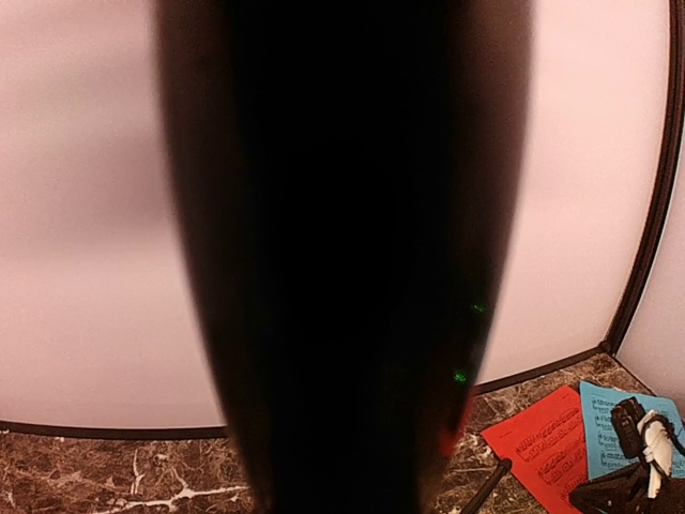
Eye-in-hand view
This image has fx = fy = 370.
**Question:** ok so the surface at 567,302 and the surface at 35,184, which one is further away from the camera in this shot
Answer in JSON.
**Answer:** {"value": "surface at 567,302"}

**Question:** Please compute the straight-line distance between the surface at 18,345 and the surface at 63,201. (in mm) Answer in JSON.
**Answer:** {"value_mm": 225}

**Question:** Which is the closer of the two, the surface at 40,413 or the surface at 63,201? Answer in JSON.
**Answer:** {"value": "surface at 63,201"}

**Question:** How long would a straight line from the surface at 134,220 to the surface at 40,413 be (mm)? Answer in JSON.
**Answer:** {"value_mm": 370}

